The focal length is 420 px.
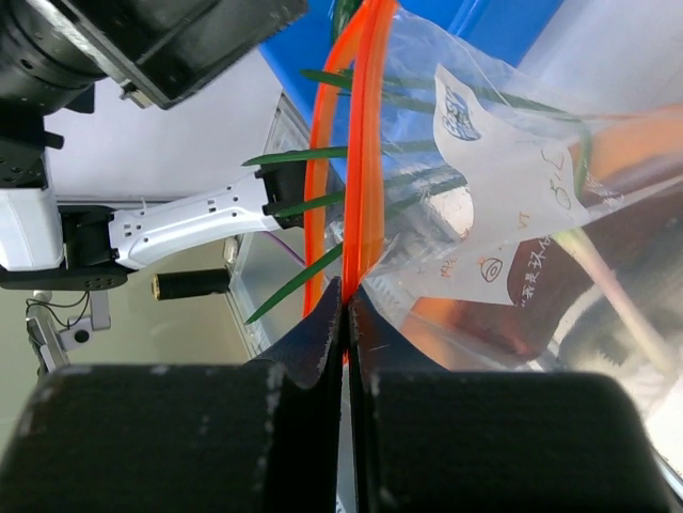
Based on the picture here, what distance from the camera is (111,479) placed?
3.5 centimetres

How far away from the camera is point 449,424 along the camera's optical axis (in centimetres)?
3.6

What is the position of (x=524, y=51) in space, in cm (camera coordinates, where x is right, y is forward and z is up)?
(16.5, 38.7, 16.3)

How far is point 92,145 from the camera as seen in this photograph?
0.66 metres

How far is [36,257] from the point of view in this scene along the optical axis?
0.41 meters

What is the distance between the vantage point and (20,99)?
256 millimetres

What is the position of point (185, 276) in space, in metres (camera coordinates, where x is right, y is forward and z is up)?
(-0.385, 1.004, -0.108)

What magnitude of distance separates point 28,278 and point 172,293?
1.824 ft

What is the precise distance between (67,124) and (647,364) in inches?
30.00

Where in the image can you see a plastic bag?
[555, 289]

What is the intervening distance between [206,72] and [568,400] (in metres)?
0.21

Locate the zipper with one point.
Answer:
[361, 160]

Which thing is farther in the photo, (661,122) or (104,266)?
(104,266)

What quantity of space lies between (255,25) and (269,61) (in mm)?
377

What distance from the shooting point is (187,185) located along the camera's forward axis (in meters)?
0.82

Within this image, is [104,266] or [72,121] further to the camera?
[72,121]

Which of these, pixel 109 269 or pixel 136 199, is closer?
pixel 109 269

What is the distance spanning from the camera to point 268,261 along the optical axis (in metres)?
0.87

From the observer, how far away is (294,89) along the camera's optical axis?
51.2 centimetres
